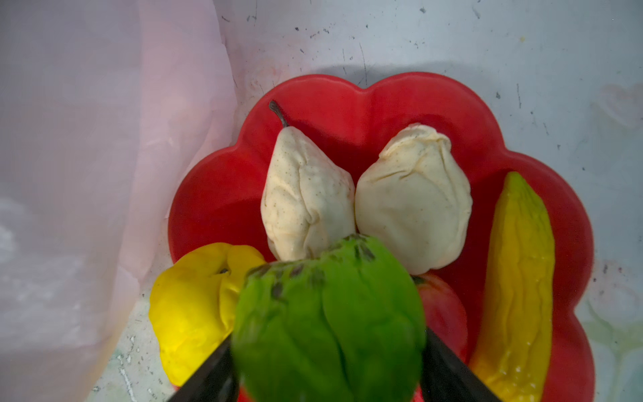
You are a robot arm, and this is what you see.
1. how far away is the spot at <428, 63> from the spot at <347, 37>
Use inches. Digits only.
2.9
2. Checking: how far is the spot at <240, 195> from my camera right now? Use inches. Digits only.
6.5
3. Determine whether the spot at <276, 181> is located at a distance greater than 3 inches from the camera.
yes
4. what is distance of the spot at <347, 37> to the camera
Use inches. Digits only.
7.7
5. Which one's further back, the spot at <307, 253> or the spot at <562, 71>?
spot at <562, 71>
